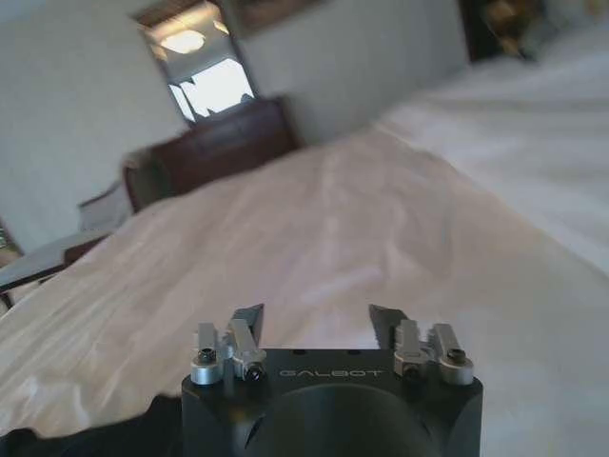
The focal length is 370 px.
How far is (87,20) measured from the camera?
3086 millimetres

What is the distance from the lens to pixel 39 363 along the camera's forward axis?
1.900 feet

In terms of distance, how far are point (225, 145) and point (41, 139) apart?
1.91 m

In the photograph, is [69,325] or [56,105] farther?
[56,105]

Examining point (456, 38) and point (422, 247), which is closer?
point (422, 247)

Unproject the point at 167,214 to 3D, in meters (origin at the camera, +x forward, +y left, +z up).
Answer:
(1.331, 0.473, 0.059)

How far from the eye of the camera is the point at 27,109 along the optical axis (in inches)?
132.74

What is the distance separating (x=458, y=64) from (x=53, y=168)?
380.5cm

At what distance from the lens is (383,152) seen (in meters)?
0.93

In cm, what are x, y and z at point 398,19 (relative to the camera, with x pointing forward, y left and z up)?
(299.1, -79.0, 171.1)

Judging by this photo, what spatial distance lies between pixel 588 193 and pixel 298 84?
3.14m

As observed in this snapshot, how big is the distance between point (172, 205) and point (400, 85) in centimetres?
245.3

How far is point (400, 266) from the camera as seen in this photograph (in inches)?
18.02

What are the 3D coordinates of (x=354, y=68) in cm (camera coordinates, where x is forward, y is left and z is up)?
(314.1, -45.6, 137.9)

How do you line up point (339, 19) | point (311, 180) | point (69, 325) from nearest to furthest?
1. point (69, 325)
2. point (311, 180)
3. point (339, 19)

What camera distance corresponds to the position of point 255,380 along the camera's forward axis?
0.13 m

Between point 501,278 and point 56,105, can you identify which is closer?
point 501,278

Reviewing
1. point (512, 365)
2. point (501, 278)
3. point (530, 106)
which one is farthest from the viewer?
point (530, 106)

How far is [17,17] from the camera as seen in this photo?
310.2 centimetres

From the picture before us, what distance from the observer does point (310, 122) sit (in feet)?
10.89

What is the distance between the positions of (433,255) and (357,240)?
0.13 m

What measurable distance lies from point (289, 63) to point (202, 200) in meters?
2.31

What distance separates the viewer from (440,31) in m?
3.01
